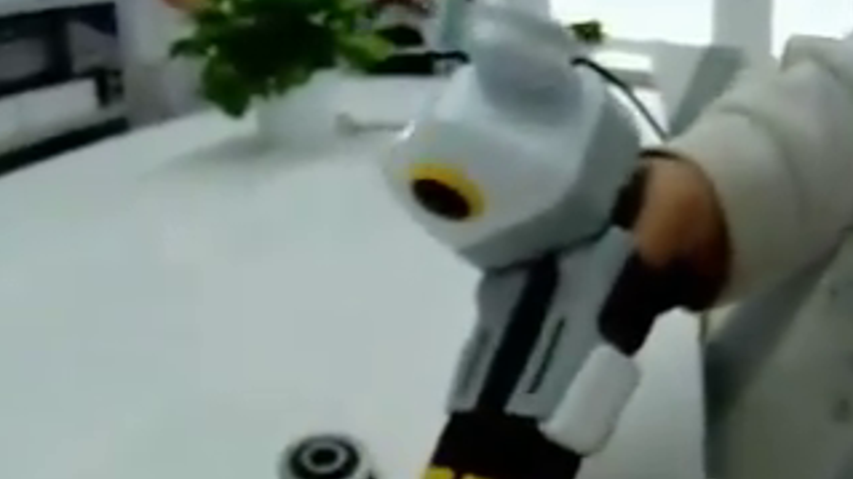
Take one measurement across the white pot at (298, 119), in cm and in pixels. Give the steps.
True size ≈ 13.3 cm
Edge pixels: (255, 109), (335, 109)
Size in pixels = 335 - 255 = 80 px
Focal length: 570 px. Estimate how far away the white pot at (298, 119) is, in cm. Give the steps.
Distance = focal length · true size / size in pixels = 570 · 13.3 / 80 = 94.8 cm
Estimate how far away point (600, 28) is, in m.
3.809
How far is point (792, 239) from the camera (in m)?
0.189
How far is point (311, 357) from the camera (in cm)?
35.0
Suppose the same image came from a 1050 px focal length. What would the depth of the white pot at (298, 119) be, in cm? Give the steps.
Distance = focal length · true size / size in pixels = 1050 · 13.3 / 80 = 174.6 cm
